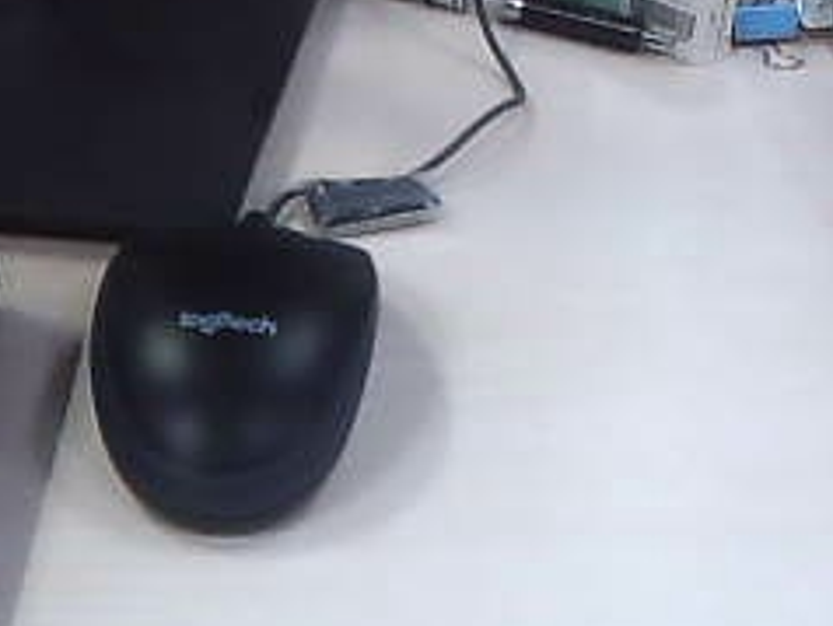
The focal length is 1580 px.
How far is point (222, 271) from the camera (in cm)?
34.7
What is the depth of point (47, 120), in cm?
45.0
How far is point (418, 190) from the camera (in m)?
0.446
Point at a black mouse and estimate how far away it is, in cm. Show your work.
Location: (229, 330)
Opposite edges: (92, 374), (365, 374)
Span in pixels = 365 - 92 = 273 px
Physical span ≈ 5.7 cm
Depth = focal length × physical span / span in pixels = 1580 × 5.7 / 273 = 33.0 cm
